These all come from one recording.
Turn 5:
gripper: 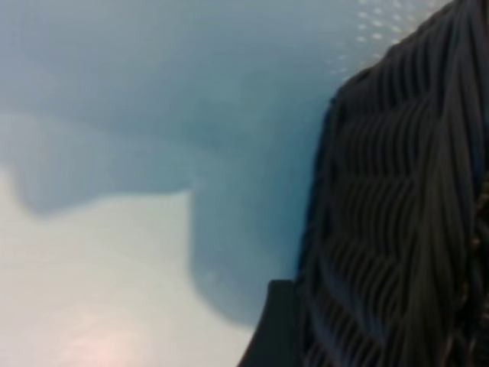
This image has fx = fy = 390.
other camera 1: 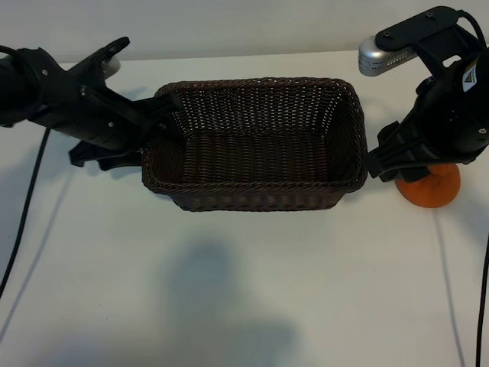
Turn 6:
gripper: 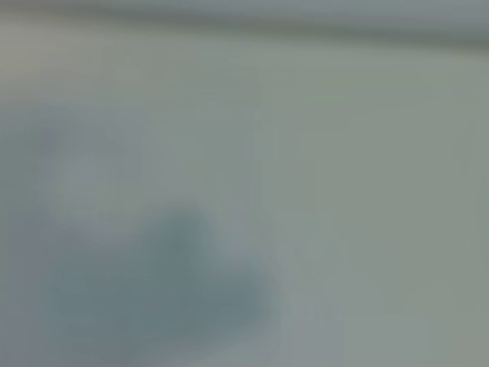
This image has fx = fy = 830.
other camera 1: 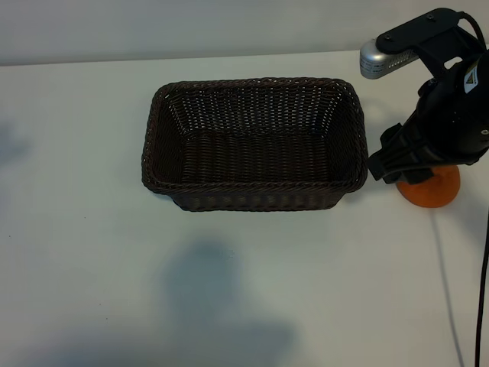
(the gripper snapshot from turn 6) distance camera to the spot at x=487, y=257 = 45.1 cm
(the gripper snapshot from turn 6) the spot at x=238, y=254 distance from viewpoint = 45.2 cm
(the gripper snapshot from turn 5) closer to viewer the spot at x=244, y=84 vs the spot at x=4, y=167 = the spot at x=4, y=167
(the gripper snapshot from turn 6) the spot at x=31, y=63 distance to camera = 49.4 cm
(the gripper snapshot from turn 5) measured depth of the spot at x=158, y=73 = 12.5 cm
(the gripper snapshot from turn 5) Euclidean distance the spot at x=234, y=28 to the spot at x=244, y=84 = 1.8 cm
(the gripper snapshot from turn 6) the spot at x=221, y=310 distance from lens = 44.2 cm
